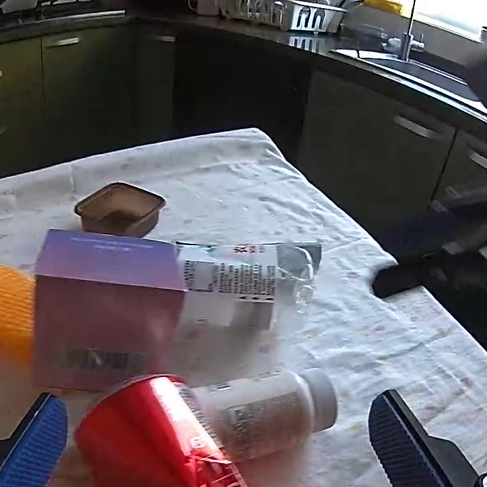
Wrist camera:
The purple box has a width of 3 inches.
From where the picture was taken, the purple box is about 8 inches away.
